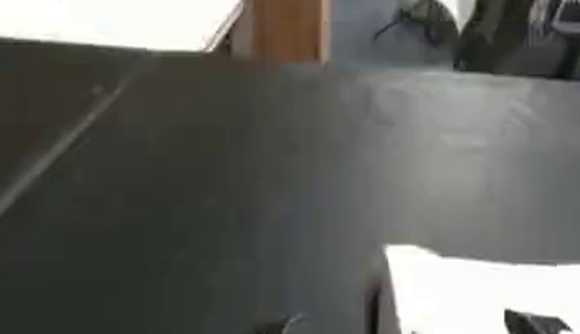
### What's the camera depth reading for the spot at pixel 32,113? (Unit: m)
0.48m

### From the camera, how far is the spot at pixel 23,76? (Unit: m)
0.54m

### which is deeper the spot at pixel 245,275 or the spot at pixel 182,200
the spot at pixel 182,200

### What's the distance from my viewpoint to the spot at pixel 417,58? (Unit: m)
3.07m

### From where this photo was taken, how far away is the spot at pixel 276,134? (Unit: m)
0.44m

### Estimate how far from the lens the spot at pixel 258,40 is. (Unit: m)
1.21m

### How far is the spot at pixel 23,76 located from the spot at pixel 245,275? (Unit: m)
0.35m

